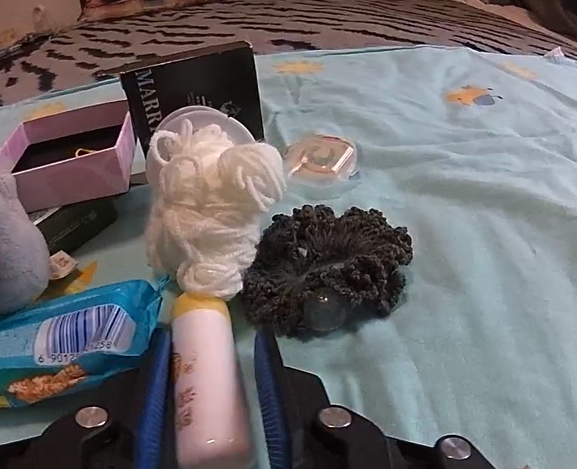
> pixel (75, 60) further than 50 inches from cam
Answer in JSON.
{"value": false}
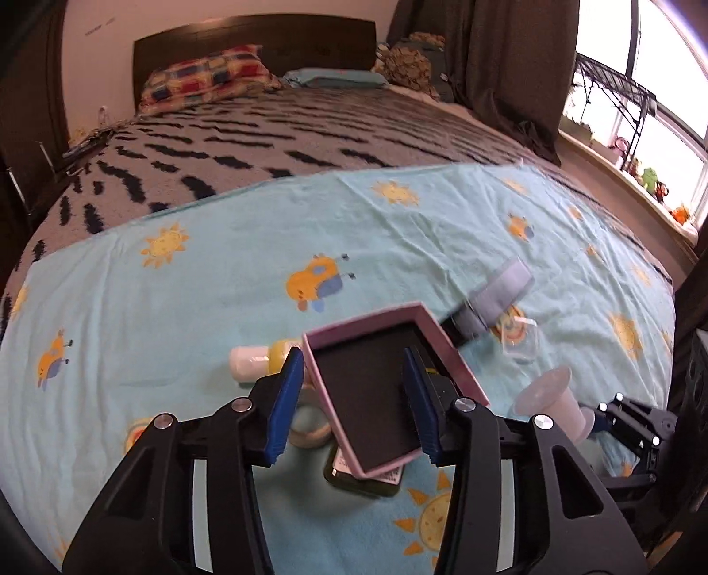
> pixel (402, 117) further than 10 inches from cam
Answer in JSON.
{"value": true}
